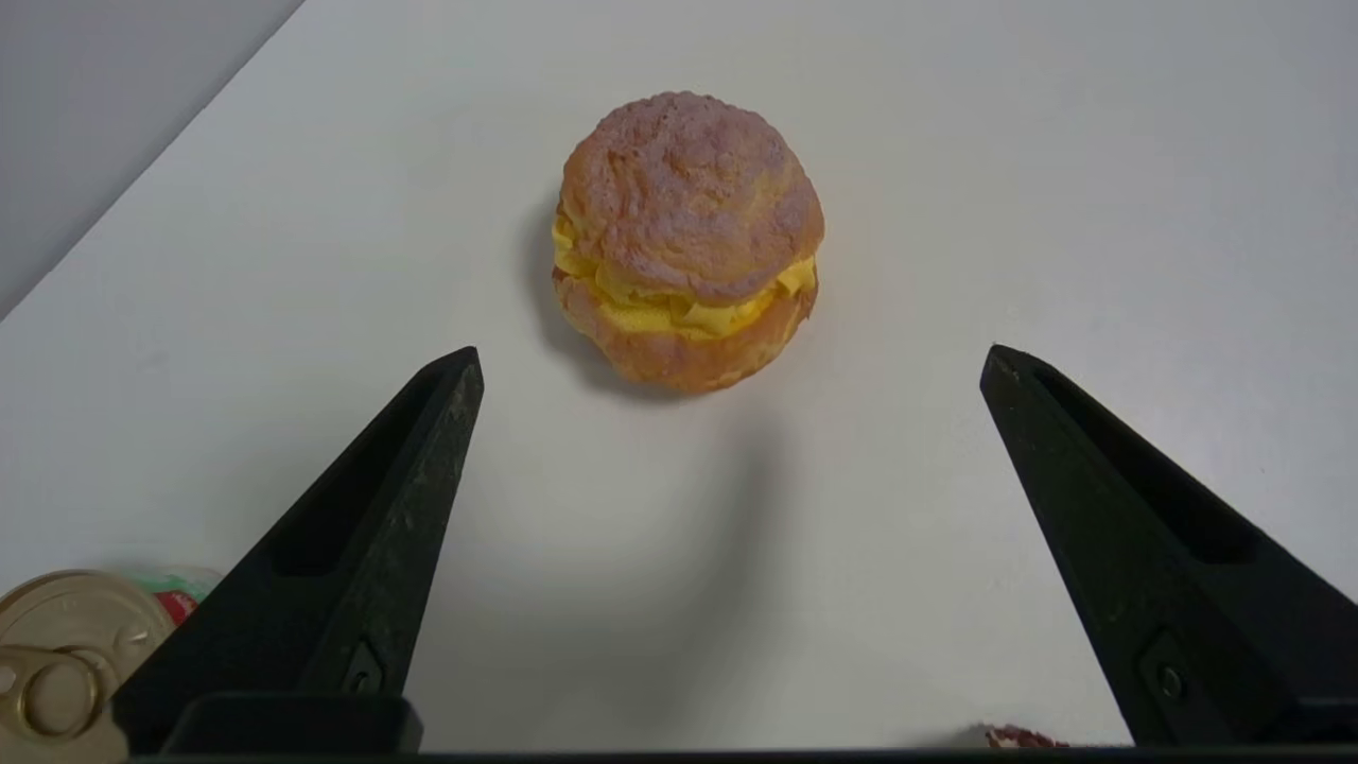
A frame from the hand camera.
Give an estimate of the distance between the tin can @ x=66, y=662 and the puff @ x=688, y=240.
20.2cm.
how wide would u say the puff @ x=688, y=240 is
7.2cm.
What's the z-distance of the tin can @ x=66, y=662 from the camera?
18.4cm.
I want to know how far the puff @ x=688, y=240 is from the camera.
16.2cm.
